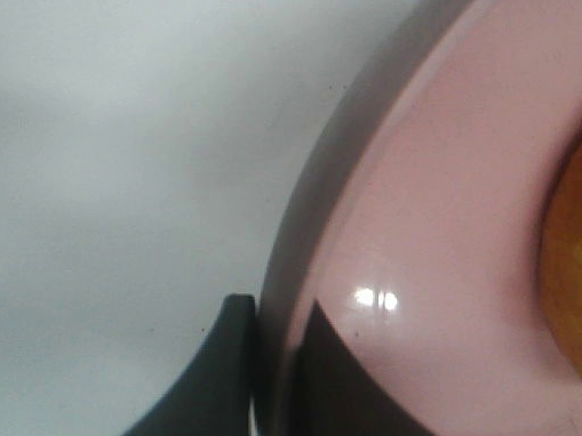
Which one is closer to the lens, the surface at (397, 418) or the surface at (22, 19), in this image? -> The surface at (397, 418) is closer to the camera.
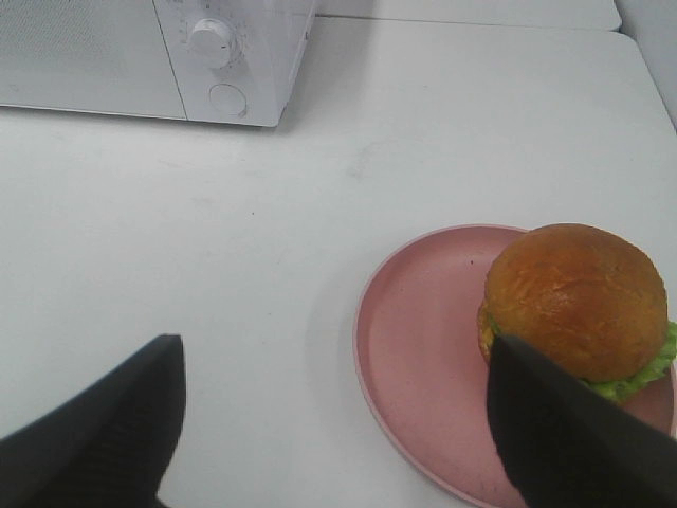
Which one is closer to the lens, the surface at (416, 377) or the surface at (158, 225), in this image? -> The surface at (416, 377) is closer to the camera.
